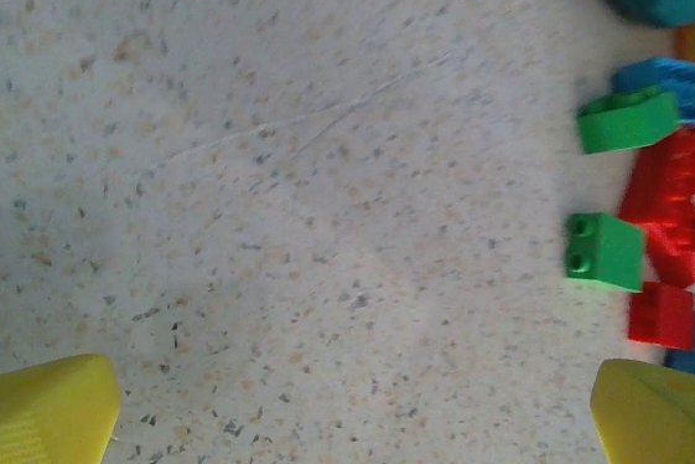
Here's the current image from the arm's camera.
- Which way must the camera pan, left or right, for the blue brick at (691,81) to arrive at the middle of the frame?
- right
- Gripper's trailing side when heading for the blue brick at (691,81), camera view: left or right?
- left
